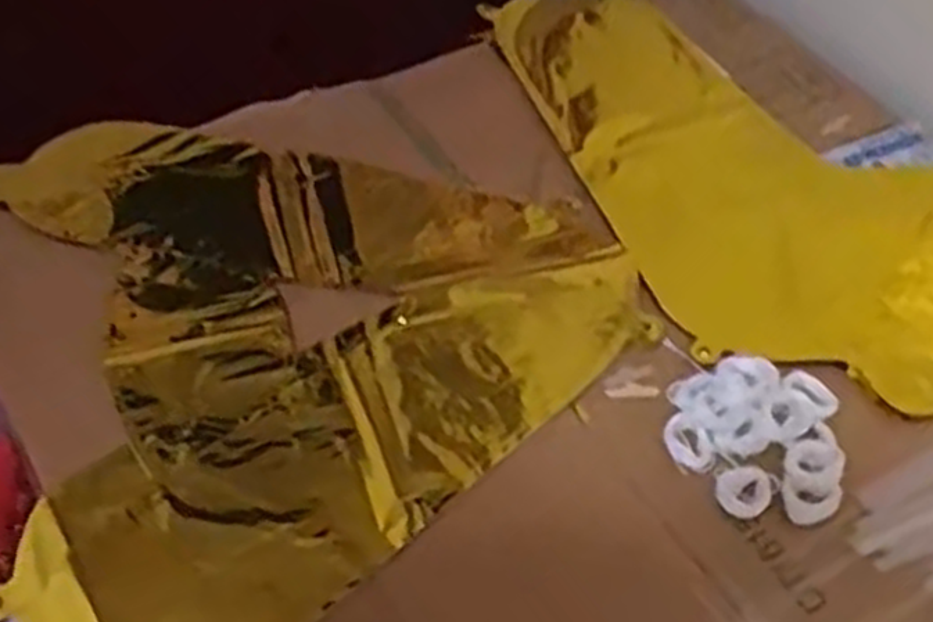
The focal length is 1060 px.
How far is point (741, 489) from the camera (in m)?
0.497
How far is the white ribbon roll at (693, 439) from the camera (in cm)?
52.1
